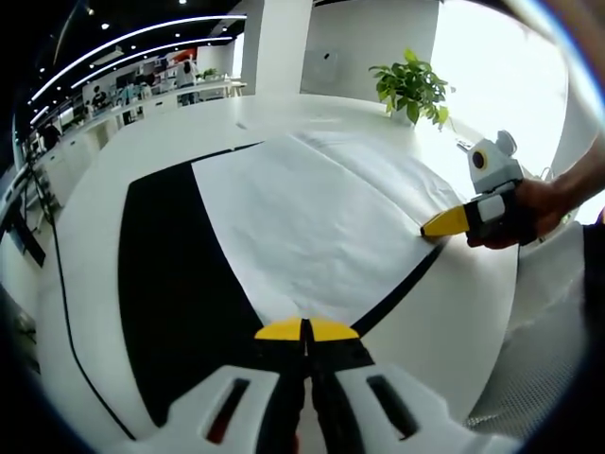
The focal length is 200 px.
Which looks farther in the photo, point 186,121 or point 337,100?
point 337,100

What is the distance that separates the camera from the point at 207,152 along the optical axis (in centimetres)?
29.0

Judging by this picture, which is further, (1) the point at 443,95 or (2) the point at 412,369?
(1) the point at 443,95

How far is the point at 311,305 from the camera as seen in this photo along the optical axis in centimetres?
12.9

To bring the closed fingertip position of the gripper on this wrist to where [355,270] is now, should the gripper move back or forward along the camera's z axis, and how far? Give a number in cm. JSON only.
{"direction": "forward", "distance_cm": 3.7}

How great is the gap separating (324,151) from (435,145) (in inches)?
21.14

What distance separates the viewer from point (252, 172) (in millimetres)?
245

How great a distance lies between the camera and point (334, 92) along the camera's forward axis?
2.631 metres

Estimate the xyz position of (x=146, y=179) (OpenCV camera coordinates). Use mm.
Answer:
(-239, -72, 225)

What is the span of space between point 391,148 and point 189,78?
177.62 inches

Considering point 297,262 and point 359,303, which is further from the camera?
point 297,262

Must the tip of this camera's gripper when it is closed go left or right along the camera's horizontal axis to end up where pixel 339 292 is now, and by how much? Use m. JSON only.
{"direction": "right", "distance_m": 0.022}

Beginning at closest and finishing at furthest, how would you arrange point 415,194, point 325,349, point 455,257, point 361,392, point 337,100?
point 361,392 → point 325,349 → point 455,257 → point 415,194 → point 337,100

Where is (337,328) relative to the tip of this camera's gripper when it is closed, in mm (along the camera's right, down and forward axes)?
(13, -8, -27)

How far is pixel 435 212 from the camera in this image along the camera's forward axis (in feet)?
0.710

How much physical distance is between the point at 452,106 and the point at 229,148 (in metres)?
2.485

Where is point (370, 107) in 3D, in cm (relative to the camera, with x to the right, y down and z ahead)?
(36.9, -67.7, 93.8)

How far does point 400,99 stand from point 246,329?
2.947 ft

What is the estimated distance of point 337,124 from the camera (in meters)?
0.483

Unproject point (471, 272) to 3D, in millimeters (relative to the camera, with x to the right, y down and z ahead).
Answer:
(188, 52, 162)

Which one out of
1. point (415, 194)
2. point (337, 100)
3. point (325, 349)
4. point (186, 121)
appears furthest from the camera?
point (337, 100)

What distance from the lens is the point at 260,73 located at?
79.65 inches

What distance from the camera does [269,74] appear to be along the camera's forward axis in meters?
2.104

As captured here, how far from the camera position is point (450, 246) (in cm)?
18.9

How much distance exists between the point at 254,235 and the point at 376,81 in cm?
291.5

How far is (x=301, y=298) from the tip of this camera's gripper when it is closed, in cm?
2.0

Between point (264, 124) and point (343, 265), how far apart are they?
1.316ft
